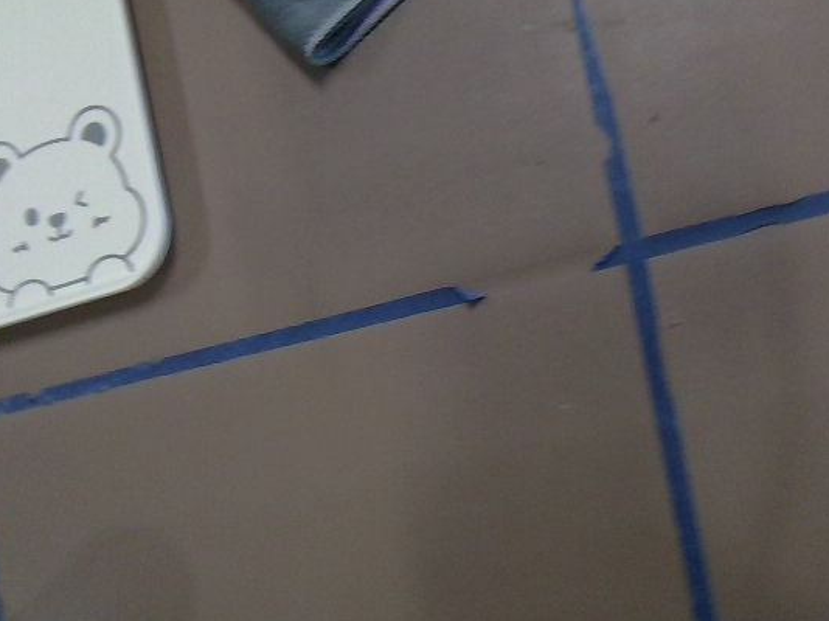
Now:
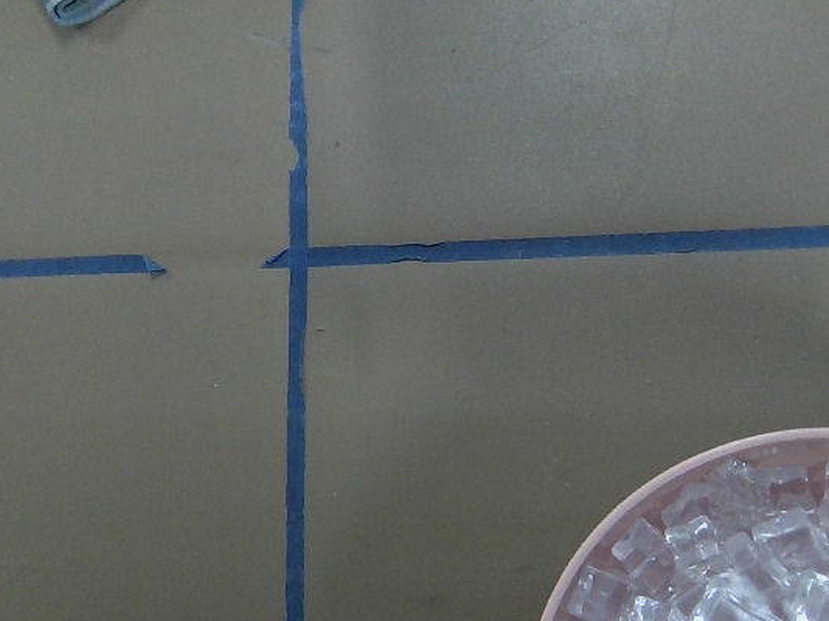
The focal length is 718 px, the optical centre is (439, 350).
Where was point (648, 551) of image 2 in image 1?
out of view
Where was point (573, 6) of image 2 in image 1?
out of view
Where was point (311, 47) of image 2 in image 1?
[598, 22]
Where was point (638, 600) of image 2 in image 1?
out of view
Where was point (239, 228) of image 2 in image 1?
[558, 234]
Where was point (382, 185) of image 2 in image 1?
[716, 152]
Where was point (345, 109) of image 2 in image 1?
[653, 79]
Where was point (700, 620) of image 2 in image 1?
out of view
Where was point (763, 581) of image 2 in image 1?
out of view
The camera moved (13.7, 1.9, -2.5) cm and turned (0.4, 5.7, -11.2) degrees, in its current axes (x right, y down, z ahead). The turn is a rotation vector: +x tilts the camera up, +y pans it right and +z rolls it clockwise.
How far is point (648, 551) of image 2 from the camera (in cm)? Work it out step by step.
Match in image 1: out of view, so can't triangulate
Estimated depth ≈ 28.7 cm
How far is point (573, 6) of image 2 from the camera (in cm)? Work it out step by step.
Match in image 1: out of view, so can't triangulate
Estimated depth ≈ 35.3 cm
